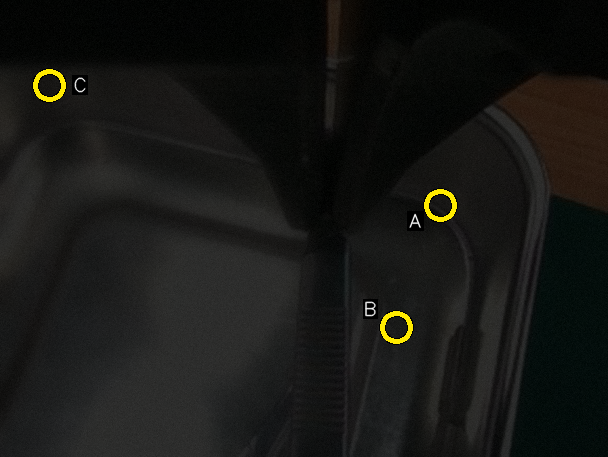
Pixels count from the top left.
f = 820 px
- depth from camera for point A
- About 247 millimeters
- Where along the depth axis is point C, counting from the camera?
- About 236 millimeters
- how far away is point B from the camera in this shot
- About 231 millimeters
